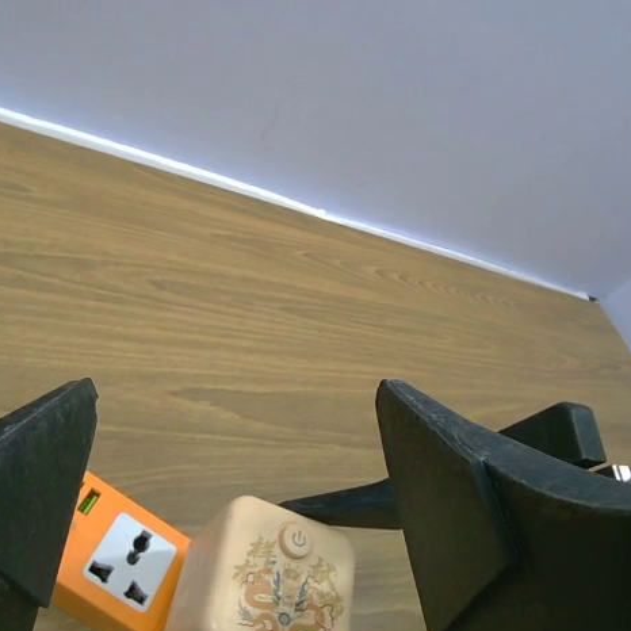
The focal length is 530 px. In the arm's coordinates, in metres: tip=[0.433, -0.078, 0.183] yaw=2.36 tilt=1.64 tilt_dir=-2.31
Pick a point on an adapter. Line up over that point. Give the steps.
Adapter: at (122, 561)
Spot straight below the gripper: (103, 555)
Gap right in the image ~ 0.009 m
Gap up in the image ~ -0.001 m
Image right, in the arm's axes = (cos(yaw), sin(yaw)) = (cos(2.36), sin(2.36)) = (-0.710, 0.704)
Image up, in the arm's axes = (-sin(yaw), cos(yaw)) = (-0.704, -0.710)
Move = gap right * image right + gap up * image up = 0.009 * (-0.710, 0.704) + (-0.001) * (-0.704, -0.710) = (-0.006, 0.007) m
Goal = tip + move = (0.433, -0.078) + (-0.006, 0.007) = (0.427, -0.071) m
Distance to move = sqrt((-0.006)**2 + 0.007**2) = 0.009 m
Lined up to begin with (within 0.02 m)? 0.009 < 0.02, so yes
